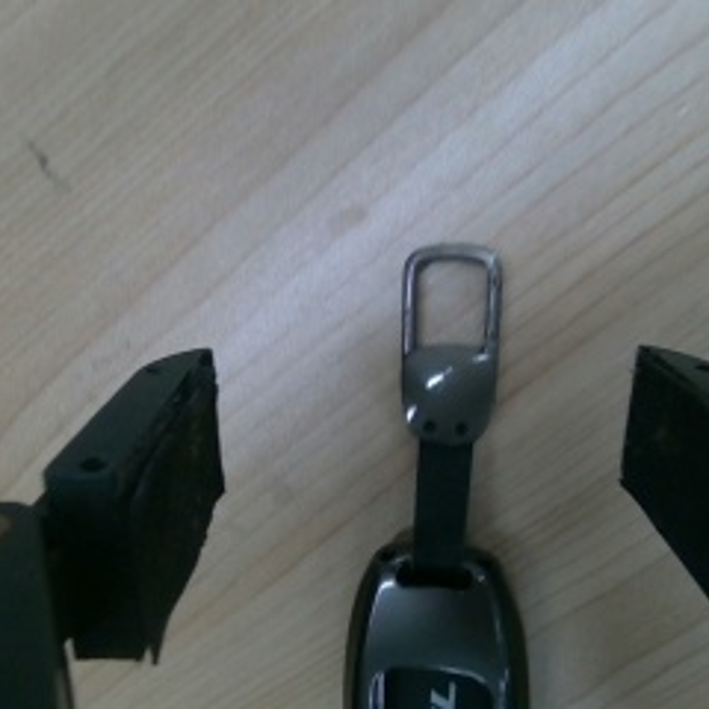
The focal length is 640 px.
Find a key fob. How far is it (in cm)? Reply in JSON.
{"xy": [438, 657], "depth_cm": 13.7}
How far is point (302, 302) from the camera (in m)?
0.151
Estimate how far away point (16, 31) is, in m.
0.154
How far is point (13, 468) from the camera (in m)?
0.171
